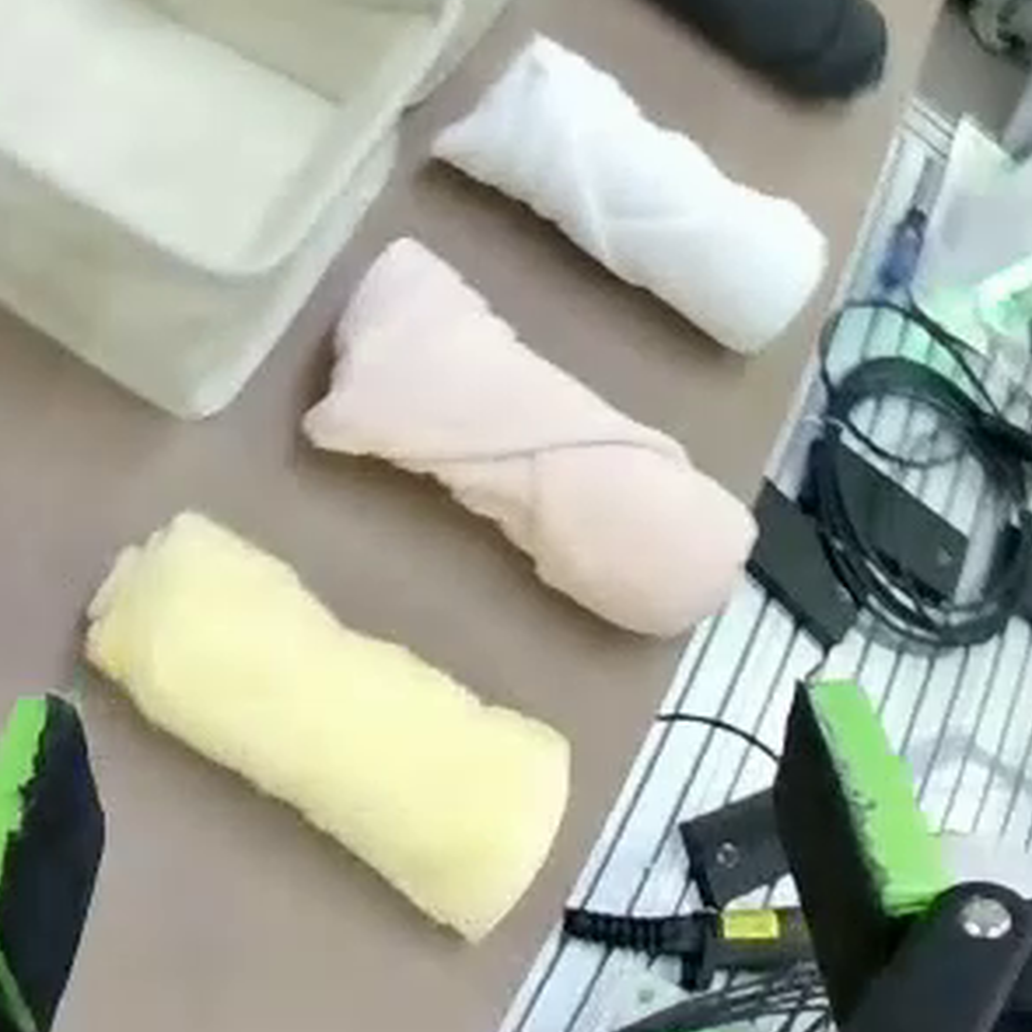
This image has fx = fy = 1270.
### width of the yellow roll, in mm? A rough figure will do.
78

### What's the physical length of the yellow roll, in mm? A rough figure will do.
218

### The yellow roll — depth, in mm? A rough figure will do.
506

